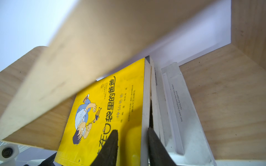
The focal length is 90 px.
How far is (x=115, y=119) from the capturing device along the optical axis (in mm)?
122

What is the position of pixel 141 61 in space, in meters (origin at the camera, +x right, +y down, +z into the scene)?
(0.015, -0.027, 0.138)

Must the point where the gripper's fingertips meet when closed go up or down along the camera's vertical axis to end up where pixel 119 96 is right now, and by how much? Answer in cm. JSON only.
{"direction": "up", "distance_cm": 2.9}

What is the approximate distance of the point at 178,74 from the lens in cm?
22.7

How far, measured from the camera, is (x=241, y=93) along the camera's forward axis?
0.16m

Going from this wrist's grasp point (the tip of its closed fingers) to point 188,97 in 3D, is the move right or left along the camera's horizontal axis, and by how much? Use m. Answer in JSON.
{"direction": "right", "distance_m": 0.114}

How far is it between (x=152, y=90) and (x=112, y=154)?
0.266 feet

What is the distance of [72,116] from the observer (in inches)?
8.56

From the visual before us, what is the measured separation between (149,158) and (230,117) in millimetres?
165

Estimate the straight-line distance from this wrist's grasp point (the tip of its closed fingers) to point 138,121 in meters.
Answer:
0.01

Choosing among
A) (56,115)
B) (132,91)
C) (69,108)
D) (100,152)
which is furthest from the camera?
(69,108)

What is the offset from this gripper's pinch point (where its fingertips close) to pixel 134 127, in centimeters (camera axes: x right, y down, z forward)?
(0.4, -0.5, 0.2)

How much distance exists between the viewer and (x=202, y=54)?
0.27 metres

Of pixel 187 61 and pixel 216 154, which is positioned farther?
pixel 187 61

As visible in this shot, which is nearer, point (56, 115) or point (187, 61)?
point (56, 115)

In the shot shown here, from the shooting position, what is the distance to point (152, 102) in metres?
0.12

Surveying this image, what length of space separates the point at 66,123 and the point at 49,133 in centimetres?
3.3

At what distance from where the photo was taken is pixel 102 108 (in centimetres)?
15.2

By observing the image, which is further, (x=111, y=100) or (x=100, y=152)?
(x=111, y=100)

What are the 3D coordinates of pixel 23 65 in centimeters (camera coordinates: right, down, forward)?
(-21.8, -2.8, 18.8)

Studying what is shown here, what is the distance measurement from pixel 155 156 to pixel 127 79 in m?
0.10

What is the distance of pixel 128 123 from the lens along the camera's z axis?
4.12 inches

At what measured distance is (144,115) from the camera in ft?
0.33

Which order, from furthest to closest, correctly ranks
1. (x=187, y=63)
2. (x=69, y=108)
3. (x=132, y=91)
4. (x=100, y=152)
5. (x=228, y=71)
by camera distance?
(x=187, y=63)
(x=69, y=108)
(x=228, y=71)
(x=132, y=91)
(x=100, y=152)

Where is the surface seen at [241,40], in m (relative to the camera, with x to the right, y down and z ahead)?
(0.221, -0.076, 0.187)

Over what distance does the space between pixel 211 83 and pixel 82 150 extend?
26.9 cm

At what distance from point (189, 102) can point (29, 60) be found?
33.9 cm
